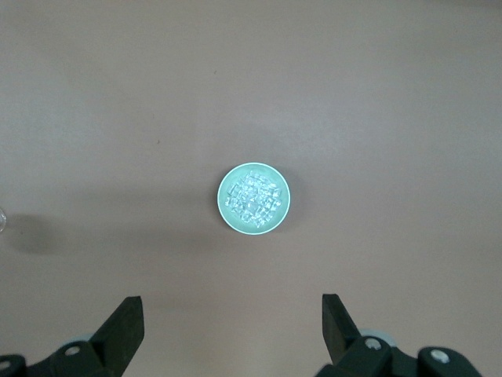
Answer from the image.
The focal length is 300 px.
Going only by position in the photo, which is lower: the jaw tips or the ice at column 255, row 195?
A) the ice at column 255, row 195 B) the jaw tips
B
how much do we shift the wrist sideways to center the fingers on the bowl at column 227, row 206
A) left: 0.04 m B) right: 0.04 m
A
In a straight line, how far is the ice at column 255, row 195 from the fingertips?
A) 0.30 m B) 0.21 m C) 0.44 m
C
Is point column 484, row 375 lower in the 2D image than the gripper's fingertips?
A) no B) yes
B
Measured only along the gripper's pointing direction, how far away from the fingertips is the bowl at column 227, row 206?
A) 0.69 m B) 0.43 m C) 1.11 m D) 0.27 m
B
